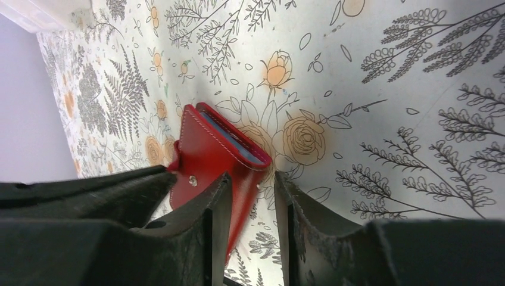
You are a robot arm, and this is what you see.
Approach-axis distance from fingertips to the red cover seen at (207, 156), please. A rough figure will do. 2 centimetres
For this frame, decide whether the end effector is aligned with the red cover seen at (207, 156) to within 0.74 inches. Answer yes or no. No
